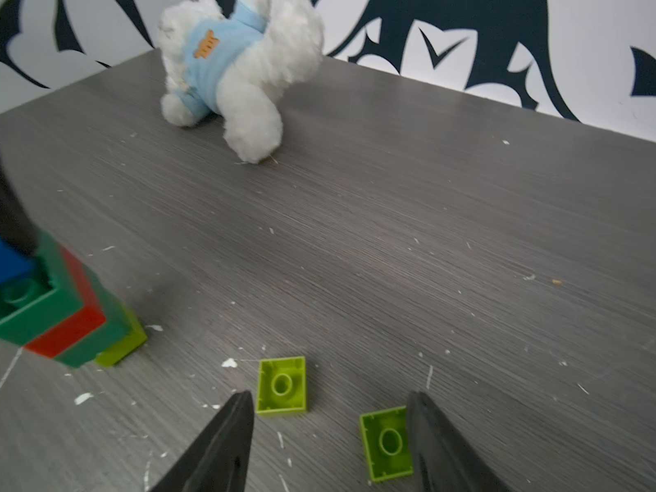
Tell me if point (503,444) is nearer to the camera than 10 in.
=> Yep
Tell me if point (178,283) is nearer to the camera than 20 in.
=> Yep
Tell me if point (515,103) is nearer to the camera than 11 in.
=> Nope
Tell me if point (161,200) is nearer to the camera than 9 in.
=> Nope
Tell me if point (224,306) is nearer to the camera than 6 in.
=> Nope
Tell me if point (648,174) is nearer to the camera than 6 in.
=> Nope
